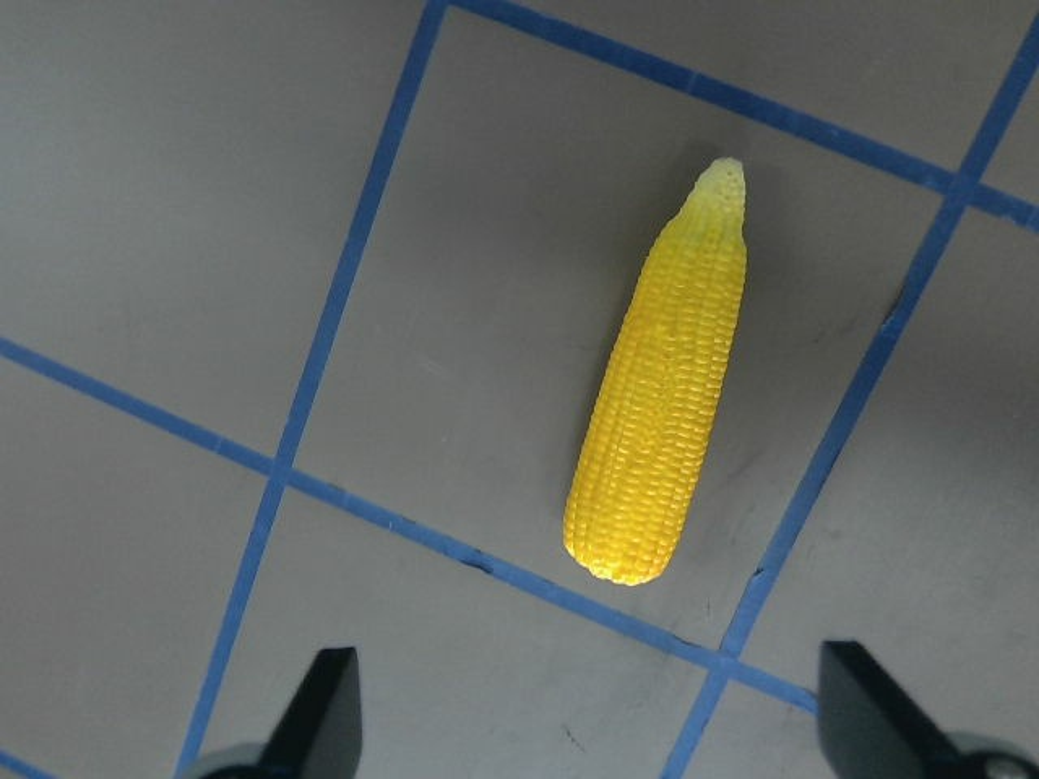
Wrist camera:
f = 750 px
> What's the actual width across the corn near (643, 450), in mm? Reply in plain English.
The true width of the corn near (643, 450) is 47 mm.
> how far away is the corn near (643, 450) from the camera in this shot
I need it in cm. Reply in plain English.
The corn near (643, 450) has a depth from the camera of 30.7 cm.
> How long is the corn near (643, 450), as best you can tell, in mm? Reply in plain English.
The estimated length of the corn near (643, 450) is 181 mm.
